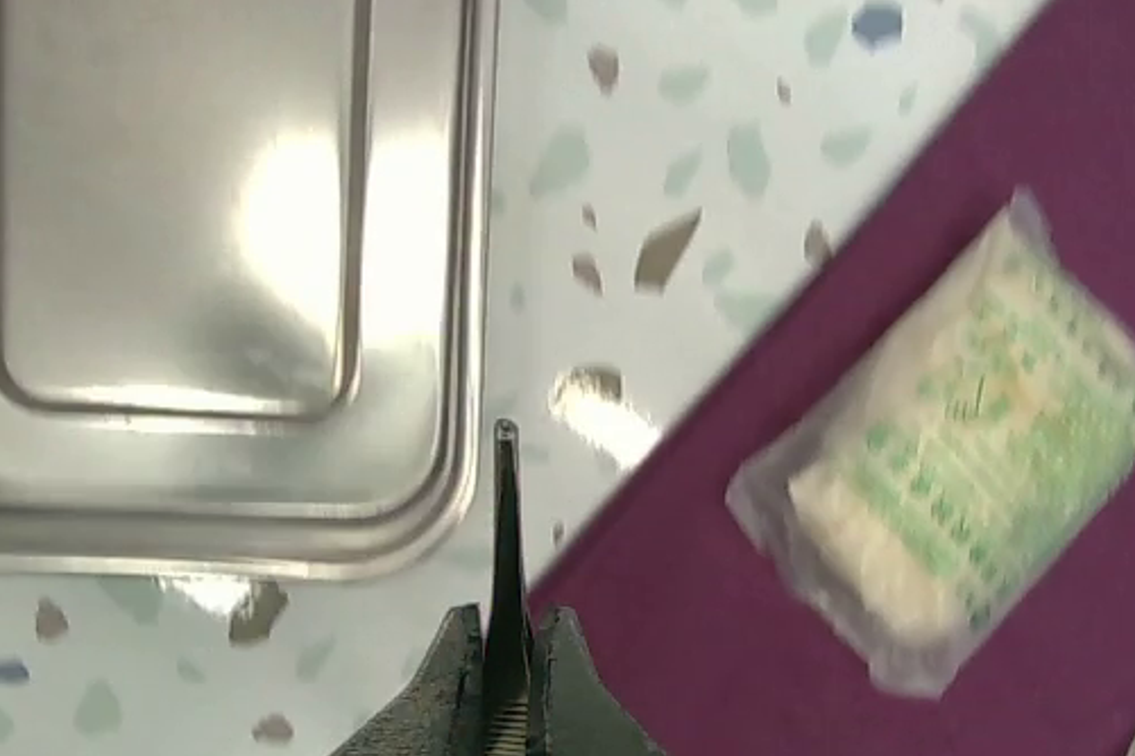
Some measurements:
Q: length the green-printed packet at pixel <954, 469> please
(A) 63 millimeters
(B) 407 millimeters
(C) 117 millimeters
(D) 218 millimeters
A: (C) 117 millimeters
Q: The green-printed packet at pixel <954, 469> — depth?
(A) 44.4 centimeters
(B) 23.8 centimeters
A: (B) 23.8 centimeters
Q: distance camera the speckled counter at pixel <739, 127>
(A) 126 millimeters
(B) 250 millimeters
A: (B) 250 millimeters
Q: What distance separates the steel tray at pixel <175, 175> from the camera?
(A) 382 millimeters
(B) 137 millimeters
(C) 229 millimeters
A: (C) 229 millimeters
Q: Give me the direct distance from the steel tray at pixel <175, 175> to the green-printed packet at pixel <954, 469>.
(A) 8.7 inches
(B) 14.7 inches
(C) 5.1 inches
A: (A) 8.7 inches
